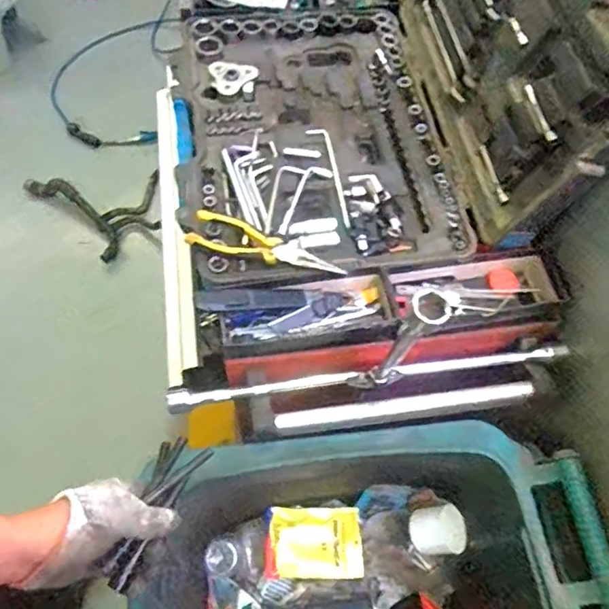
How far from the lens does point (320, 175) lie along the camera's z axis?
0.736m

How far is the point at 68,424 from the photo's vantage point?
5.792ft

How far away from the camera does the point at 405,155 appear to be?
786mm

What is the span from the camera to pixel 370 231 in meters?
0.706

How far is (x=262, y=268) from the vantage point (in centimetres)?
65.4

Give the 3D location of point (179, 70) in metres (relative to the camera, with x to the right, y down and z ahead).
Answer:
(-0.193, -0.361, 0.838)

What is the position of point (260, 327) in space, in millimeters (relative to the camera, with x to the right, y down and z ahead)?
(-53, 28, 657)

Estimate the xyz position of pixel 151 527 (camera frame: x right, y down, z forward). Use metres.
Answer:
(-0.140, 0.204, 0.498)

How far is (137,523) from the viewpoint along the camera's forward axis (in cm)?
48.7

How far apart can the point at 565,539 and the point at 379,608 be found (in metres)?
0.308

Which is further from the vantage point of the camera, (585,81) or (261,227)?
(261,227)

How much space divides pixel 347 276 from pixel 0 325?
1.451 metres

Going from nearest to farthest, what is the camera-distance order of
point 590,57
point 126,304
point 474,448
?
1. point 590,57
2. point 474,448
3. point 126,304

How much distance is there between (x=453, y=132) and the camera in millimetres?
771

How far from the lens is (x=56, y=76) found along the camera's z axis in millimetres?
2171

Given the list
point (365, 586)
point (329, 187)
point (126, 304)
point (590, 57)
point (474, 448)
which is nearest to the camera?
point (590, 57)

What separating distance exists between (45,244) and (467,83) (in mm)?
1510

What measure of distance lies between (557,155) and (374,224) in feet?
0.751

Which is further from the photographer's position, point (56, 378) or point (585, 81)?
point (56, 378)

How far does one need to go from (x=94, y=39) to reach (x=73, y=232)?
943 millimetres

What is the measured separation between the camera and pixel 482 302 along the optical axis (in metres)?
0.687

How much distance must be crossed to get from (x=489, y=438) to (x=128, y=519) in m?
0.427

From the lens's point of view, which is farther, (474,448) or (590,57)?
(474,448)
